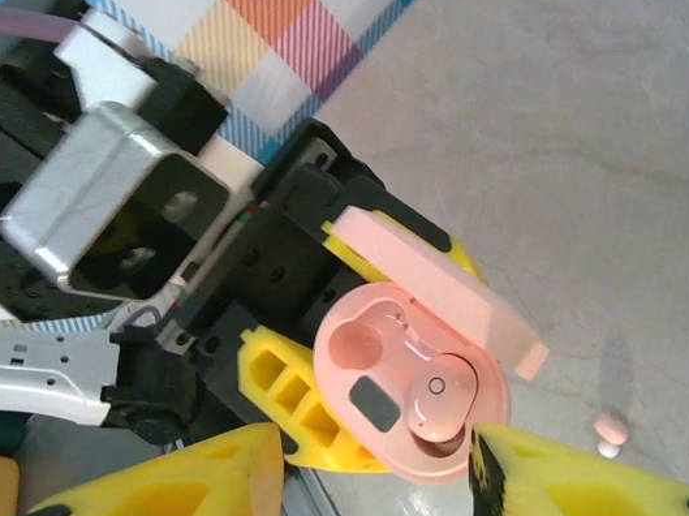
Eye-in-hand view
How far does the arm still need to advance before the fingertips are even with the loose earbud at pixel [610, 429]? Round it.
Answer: 7in.
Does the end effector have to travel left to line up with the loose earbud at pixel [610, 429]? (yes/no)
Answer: No.
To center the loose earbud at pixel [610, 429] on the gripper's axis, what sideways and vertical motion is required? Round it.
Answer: Right 6in and down 7in.
